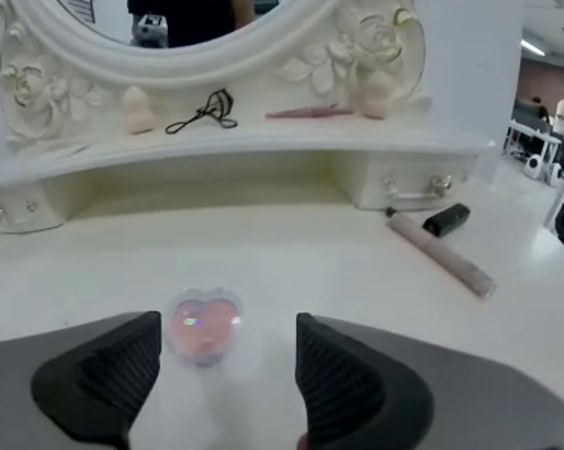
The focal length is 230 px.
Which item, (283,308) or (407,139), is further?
(407,139)

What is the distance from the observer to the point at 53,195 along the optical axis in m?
0.198

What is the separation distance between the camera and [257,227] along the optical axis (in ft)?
0.793

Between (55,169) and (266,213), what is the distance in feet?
0.799

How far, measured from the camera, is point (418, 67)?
27.5cm

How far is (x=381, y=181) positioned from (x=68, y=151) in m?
0.364

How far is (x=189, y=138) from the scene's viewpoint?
0.205 metres

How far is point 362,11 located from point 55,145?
1.523 ft

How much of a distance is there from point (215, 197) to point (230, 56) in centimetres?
17.8

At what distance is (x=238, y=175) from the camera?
31.9cm

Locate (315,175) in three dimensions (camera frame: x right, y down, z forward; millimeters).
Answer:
(49, -70, 332)

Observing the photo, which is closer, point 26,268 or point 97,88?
point 26,268

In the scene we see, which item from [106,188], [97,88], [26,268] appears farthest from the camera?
[106,188]

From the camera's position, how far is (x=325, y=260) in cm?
20.9

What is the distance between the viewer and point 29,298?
131 millimetres

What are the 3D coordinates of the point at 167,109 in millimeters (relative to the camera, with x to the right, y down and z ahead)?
(-142, -149, 244)

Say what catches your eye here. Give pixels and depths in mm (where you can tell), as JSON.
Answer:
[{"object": "black cap", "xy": [446, 219]}, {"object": "eyelash curler", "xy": [201, 112], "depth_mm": 247}, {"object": "pink stick", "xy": [307, 112], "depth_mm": 263}, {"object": "small pink heart-shaped compact", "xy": [207, 325], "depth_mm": 151}]

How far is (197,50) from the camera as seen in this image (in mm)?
213
